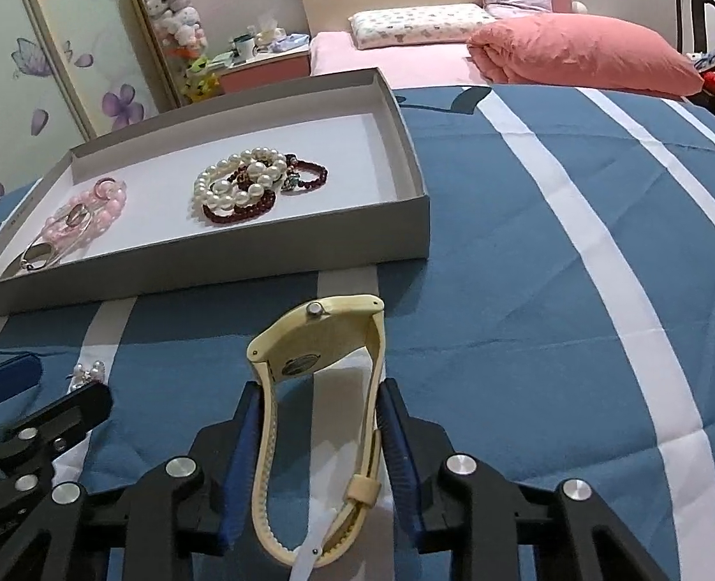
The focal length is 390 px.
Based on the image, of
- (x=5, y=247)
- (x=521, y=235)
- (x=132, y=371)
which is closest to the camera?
(x=132, y=371)

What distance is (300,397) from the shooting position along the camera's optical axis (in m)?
0.144

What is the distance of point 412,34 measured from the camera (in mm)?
1401

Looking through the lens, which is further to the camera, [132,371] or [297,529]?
[132,371]

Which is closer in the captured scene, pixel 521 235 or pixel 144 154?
pixel 521 235

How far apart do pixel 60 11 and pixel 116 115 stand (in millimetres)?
598

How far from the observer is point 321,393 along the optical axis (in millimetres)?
144

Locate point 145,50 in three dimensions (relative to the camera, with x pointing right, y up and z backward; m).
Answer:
(-1.115, 1.314, -1.609)

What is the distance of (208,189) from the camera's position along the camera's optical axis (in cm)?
23.6

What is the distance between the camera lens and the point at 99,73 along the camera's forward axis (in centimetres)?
126.0

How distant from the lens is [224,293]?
0.608 ft

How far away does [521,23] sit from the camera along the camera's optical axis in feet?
2.949

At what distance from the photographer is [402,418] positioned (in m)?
0.094

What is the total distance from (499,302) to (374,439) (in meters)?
0.086

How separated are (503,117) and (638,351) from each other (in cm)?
22.0

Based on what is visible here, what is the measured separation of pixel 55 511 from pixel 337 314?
0.305 ft

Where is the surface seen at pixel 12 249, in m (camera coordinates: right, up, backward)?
(-0.290, 0.036, -0.237)

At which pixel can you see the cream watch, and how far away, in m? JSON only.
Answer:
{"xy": [323, 421], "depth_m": 0.136}
